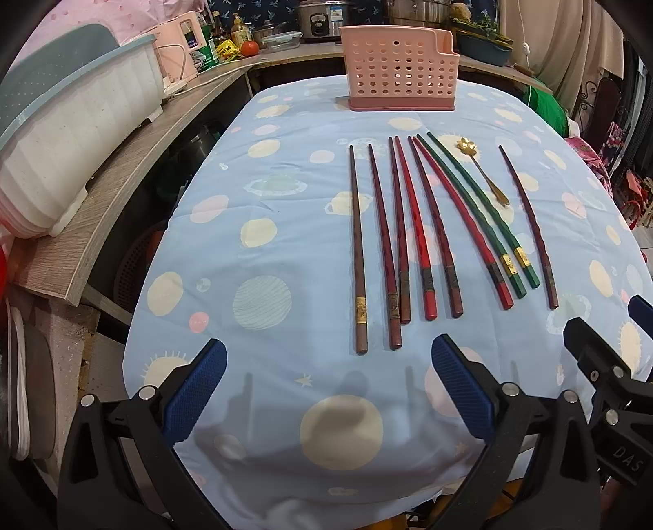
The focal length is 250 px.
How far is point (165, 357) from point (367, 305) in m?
0.173

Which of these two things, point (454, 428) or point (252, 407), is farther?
point (252, 407)

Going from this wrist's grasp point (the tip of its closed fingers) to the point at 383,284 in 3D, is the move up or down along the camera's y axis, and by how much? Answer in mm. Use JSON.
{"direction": "up", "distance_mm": 20}

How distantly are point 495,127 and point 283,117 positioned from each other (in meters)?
0.358

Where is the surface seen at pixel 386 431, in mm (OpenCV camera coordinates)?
(37, 104, 128)

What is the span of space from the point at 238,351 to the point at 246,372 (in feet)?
0.055

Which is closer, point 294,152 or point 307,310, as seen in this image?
point 307,310

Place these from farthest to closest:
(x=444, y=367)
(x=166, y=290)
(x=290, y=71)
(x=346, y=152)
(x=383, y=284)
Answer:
(x=290, y=71) > (x=346, y=152) > (x=166, y=290) > (x=383, y=284) > (x=444, y=367)

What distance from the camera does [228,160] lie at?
308mm

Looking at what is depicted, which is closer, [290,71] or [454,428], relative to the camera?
[454,428]

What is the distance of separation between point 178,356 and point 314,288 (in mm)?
127

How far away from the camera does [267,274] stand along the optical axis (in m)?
0.201

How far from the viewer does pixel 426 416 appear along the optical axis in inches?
5.09

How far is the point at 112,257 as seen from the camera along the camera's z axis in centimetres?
47.4

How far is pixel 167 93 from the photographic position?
41.3 centimetres

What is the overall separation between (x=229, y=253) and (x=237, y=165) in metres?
0.146

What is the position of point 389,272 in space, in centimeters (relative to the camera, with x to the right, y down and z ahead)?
(4.7, 0.6, 18.7)

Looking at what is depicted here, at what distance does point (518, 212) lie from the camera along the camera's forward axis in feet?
0.669

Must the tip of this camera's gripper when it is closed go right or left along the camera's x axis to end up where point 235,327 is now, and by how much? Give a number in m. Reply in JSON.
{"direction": "left", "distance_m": 0.070}

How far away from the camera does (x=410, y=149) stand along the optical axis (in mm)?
273

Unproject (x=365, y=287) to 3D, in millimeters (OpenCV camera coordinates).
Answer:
(28, 17, 183)

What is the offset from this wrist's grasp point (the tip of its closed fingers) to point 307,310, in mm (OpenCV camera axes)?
(-14, -1, 50)

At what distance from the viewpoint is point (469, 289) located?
17.1 centimetres

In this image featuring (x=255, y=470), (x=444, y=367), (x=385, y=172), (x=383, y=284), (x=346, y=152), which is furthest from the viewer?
(x=346, y=152)

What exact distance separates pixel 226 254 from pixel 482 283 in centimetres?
22.2

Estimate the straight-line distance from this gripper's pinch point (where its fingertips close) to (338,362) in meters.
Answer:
0.041

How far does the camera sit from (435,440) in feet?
0.390
